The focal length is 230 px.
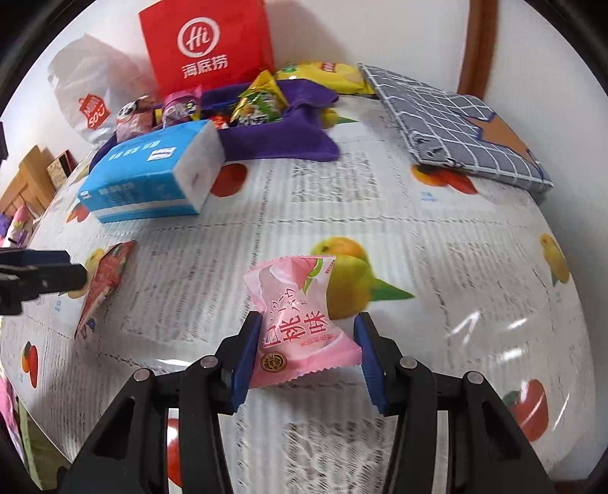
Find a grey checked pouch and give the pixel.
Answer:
(456,125)

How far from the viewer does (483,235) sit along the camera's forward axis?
0.550 feet

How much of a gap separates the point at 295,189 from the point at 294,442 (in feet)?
0.629

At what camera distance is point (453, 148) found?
201 millimetres

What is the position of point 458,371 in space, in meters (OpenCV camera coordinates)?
(0.092, 0.070, 0.111)

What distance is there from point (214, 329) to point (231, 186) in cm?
13.9

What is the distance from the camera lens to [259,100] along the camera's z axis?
0.700 feet

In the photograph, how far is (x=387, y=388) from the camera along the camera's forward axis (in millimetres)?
66

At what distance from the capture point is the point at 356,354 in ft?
0.320

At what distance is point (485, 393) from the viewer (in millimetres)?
53

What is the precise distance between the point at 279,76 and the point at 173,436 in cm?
49.4

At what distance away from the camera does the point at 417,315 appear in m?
0.133

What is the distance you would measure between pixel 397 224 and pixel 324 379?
0.127 meters

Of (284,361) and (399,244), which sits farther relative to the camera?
(399,244)

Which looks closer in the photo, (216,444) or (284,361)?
(216,444)

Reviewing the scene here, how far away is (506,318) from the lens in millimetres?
124

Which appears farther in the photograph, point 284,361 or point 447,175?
point 447,175

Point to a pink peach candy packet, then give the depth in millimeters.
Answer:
(300, 323), 104 millimeters

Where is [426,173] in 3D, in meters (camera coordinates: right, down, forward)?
(0.121, -0.087, 0.209)
